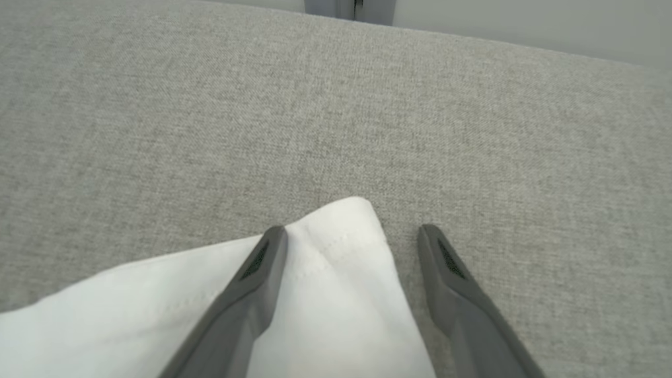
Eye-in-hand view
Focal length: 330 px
**Question:** Tell me which of the spot at column 213, row 66 and the spot at column 518, row 253 is more distant from the lens.
**Answer:** the spot at column 213, row 66

**Question:** Give the depth of the spot at column 392, row 82 relative to the camera. Measure in cm. A rough figure will do.
**Answer:** 16 centimetres

**Question:** distance from camera to the spot at column 428, row 149, in cm? A rough figure will do.
**Answer:** 14 centimetres

**Question:** What distance separates the spot at column 318, row 167 from the camera, in cm? A rough figure will do.
**Answer:** 13 centimetres

**Question:** Say the depth of the spot at column 659, row 364. Measure in cm. A rough figure will do.
**Answer:** 11 centimetres

**Question:** I want to know how far the spot at column 253, row 158 is from the camera. Measure in cm. A rough figure will do.
**Answer:** 13 centimetres

